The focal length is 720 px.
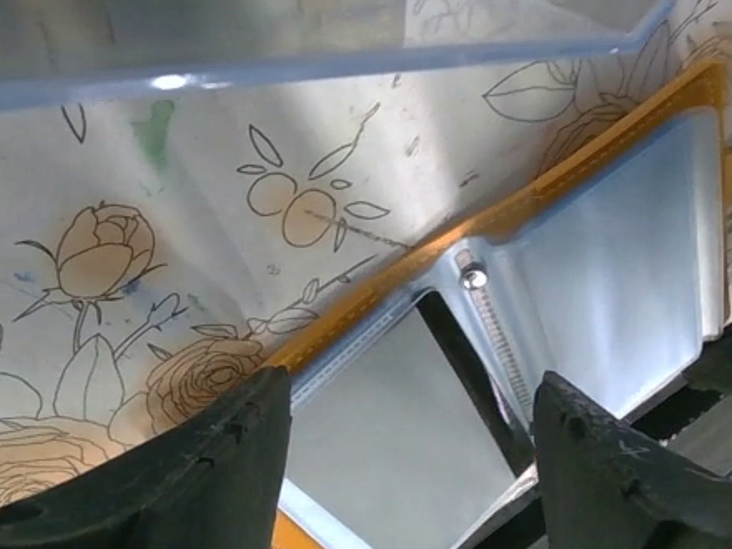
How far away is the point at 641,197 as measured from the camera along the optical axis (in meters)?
0.180

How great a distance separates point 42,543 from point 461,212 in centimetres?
12.4

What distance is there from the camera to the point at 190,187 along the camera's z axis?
0.131 metres

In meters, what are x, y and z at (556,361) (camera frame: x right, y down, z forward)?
(0.053, 0.024, 0.196)

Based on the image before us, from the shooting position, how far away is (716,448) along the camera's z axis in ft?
0.979

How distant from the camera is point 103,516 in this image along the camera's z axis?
74 millimetres

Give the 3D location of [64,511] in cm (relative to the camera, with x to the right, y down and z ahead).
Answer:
(-3.1, 2.5, 7.6)

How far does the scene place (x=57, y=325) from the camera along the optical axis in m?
0.132

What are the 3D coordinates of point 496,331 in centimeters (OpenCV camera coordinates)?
(3.4, 1.5, 18.1)

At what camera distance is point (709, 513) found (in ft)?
0.234

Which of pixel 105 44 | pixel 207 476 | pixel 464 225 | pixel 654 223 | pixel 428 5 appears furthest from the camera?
pixel 654 223

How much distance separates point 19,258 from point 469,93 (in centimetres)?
9.1

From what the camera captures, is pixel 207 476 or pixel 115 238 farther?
pixel 115 238

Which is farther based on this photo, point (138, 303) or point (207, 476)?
point (138, 303)

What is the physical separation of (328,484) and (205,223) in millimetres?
76

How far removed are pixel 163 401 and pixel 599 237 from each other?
0.112m

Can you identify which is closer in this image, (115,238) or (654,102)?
(115,238)

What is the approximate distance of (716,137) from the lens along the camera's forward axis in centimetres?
18.2

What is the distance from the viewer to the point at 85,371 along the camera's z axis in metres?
0.139

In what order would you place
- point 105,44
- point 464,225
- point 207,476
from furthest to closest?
point 464,225, point 105,44, point 207,476

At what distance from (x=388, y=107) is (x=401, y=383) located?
0.068 meters

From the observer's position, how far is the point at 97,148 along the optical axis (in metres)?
0.120
